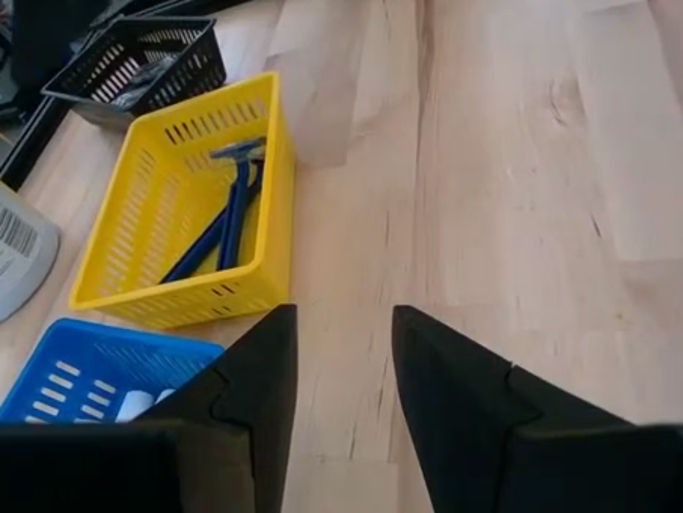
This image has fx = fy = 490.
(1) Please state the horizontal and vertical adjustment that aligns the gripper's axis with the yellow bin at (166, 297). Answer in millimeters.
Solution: left 77 mm / down 50 mm
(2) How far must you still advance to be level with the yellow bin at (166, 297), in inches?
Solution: 4.7 in
